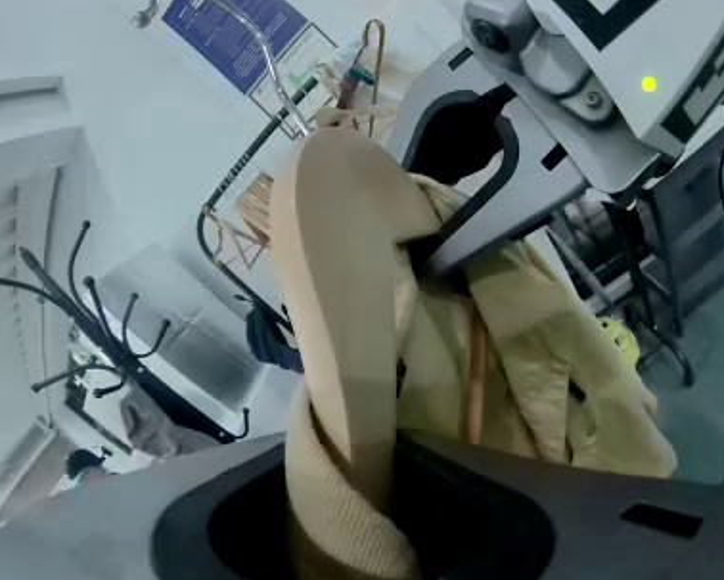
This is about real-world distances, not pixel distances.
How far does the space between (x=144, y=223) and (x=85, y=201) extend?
0.424 meters

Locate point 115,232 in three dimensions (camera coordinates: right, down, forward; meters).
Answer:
(-1.146, -0.272, 1.074)

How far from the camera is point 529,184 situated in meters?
0.103

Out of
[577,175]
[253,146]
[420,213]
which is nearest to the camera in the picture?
[577,175]

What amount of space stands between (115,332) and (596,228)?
2.166 meters

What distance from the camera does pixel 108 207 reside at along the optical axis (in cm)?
101.6

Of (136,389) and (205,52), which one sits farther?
(205,52)

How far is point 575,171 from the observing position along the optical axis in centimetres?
8.8

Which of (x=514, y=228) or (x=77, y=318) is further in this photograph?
(x=77, y=318)

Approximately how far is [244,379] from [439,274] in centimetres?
104.3

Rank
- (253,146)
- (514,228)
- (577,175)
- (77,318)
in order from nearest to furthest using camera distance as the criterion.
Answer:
(577,175) → (514,228) → (77,318) → (253,146)

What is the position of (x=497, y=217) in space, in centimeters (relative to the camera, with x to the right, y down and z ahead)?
(5.7, -3.0, 11.5)

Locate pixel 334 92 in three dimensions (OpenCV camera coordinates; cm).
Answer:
(-6.0, -47.1, 60.8)

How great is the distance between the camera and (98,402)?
3.811 feet

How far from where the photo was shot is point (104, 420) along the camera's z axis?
128.1cm

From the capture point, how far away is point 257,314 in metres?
0.886

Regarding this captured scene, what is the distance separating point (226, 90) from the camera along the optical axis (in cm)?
75.5

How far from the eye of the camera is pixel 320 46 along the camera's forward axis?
2.194 feet

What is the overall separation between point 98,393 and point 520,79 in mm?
690

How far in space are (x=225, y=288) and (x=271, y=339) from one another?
40.2 cm

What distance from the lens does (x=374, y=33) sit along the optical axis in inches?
17.54

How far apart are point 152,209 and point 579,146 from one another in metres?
1.337

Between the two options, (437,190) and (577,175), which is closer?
(577,175)
